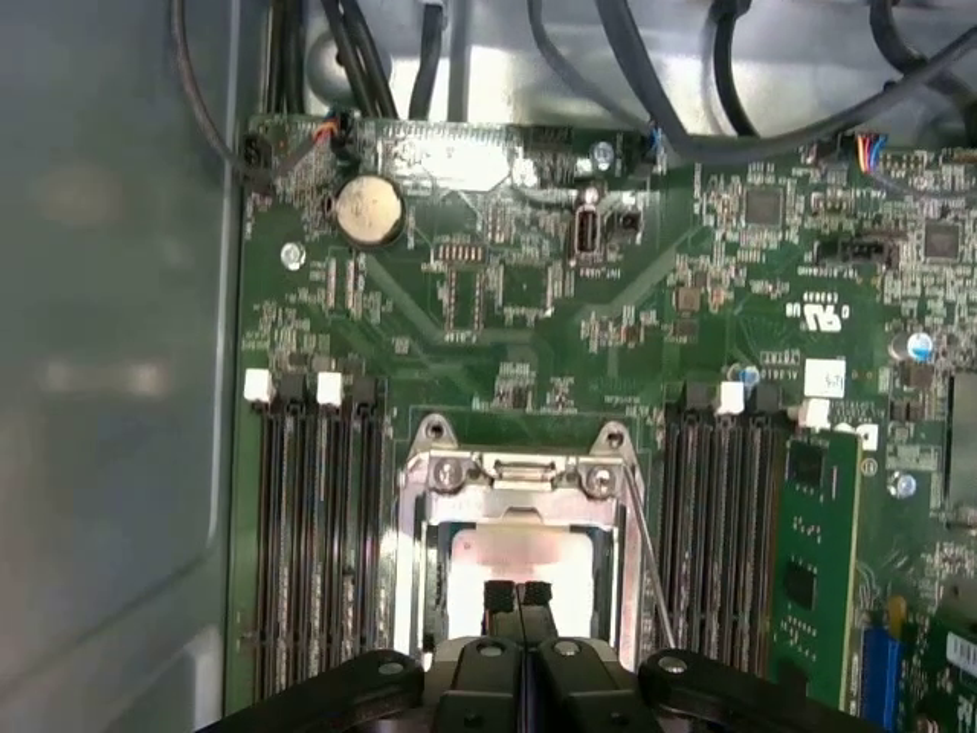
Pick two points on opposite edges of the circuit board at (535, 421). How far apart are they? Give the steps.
True span ≈ 22.4 cm
Endpoints: (239, 414), (959, 432)
Span in the image = sqrt((959 - 239)^2 + (432 - 414)^2) = 720 px
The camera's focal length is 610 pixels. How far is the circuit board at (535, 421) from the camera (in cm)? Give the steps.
Depth = focal length * true span / span in the image = 610 * 22.4 / 720 = 19.0 cm
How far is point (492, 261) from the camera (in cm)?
18.8
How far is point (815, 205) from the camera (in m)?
0.190
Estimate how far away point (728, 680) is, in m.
0.102
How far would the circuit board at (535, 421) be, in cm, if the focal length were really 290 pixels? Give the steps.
Depth = focal length * true span / span in the image = 290 * 22.4 / 720 = 9.0 cm
